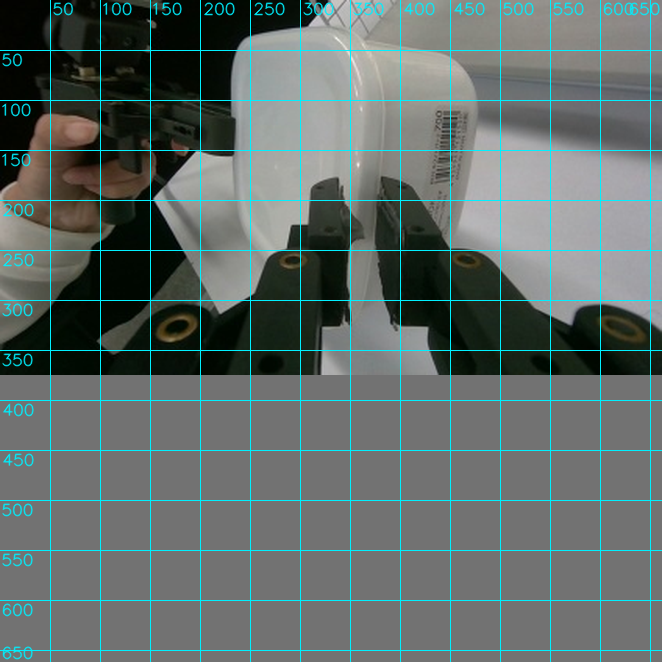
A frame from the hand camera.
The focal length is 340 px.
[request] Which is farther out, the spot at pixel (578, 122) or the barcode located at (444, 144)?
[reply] The spot at pixel (578, 122)
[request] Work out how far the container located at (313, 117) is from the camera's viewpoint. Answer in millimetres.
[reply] 146 millimeters
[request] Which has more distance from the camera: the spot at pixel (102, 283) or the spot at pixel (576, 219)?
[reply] The spot at pixel (102, 283)
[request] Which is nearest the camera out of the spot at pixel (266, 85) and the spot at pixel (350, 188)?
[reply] The spot at pixel (350, 188)
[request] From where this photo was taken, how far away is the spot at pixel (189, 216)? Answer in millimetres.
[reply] 424 millimeters
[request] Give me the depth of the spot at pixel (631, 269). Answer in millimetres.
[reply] 162 millimeters
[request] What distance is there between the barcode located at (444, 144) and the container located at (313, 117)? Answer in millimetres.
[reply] 57 millimeters
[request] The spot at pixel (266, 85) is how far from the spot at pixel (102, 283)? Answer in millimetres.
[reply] 1365 millimeters
